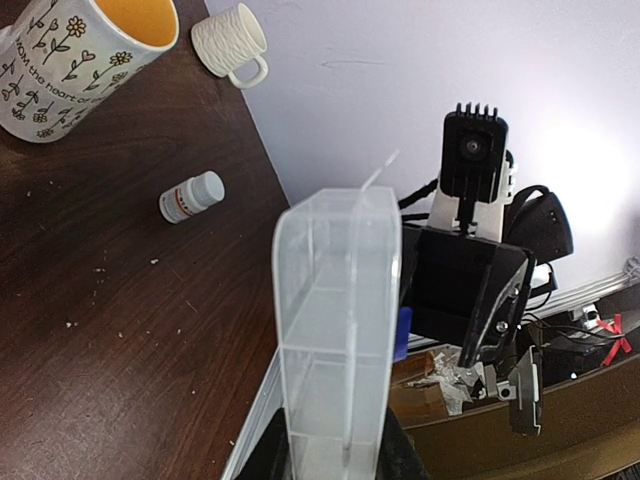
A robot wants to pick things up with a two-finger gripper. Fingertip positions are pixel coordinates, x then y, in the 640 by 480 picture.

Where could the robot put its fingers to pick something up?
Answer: [[178, 172], [201, 223]]

